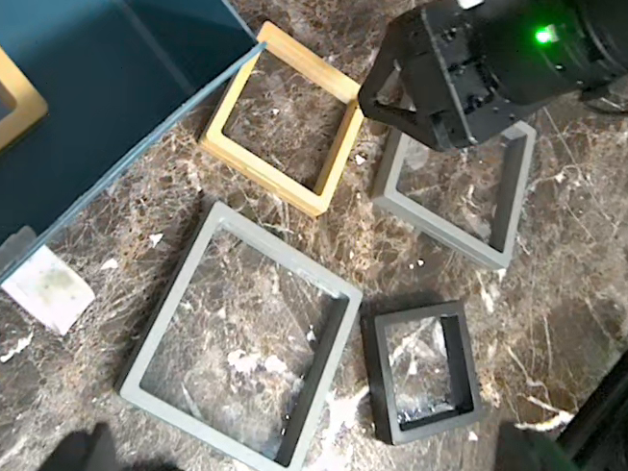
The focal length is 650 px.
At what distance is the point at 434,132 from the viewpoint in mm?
289

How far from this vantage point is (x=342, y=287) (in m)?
0.412

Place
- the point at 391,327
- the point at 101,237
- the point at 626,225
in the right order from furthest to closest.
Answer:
the point at 626,225, the point at 391,327, the point at 101,237

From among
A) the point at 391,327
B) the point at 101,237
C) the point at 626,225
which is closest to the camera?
the point at 101,237

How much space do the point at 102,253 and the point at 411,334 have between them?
0.203 m

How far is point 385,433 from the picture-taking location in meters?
0.421

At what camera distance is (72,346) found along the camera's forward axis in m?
0.362

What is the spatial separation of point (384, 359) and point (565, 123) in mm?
260

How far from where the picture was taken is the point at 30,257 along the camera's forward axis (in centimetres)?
18.9

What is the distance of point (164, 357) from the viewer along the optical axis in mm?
383

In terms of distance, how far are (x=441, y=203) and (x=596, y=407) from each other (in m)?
0.179

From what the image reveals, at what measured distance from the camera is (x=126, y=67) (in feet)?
0.787

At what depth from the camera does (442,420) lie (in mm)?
433

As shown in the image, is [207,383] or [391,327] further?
[391,327]

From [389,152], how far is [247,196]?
10.7 cm

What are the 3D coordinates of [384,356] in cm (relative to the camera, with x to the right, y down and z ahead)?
(4.3, 6.5, 41.8)

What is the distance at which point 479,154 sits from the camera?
494 millimetres

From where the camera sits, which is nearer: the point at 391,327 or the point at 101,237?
the point at 101,237

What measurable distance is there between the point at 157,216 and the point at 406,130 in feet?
0.521

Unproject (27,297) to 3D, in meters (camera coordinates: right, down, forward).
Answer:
(-0.083, 0.015, 0.197)

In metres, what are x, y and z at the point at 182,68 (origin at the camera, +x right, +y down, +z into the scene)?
(-0.051, -0.061, 0.246)

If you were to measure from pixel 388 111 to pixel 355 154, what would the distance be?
0.402ft
